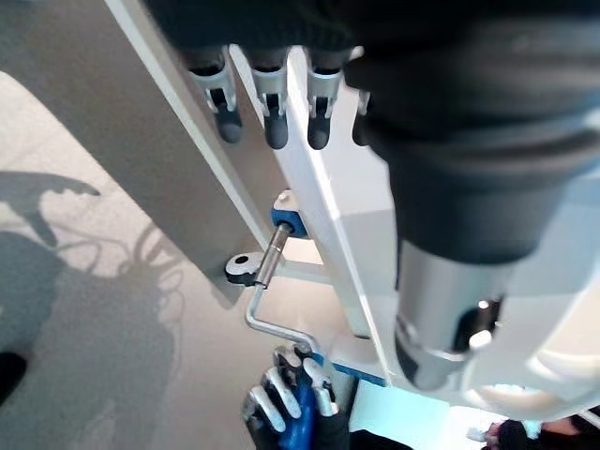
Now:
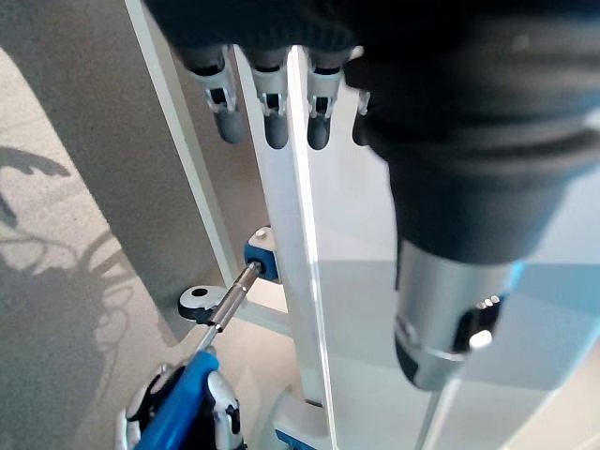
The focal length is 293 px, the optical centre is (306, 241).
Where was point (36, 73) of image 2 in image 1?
[44, 89]
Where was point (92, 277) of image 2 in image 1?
[146, 263]
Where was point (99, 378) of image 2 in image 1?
[175, 345]
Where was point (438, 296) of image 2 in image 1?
on the gripper
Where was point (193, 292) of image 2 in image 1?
[236, 261]
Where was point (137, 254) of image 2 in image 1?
[177, 236]
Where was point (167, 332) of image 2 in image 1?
[221, 298]
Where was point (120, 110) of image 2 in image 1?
[126, 104]
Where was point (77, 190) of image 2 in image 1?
[111, 190]
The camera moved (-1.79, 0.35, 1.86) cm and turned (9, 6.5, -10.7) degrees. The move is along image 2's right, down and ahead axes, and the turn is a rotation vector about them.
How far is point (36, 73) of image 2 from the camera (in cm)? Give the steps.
Match in image 1: (44, 89)
Lens distortion: small
Corrected for the turn = (44, 89) rotated by (-9, -6.5, 10.7) degrees = (34, 82)
Disparity in y = 82 − 73 = 9 px, too small to triangulate
Depth by eye ≈ 40.9 cm
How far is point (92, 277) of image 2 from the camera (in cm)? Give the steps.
Match in image 1: (146, 263)
Lens distortion: small
Corrected for the turn = (146, 263) rotated by (-9, -6.5, 10.7) degrees = (91, 277)
Disparity in x = 91 − 92 = -1 px, too small to triangulate
Depth by eye ≈ 52.4 cm
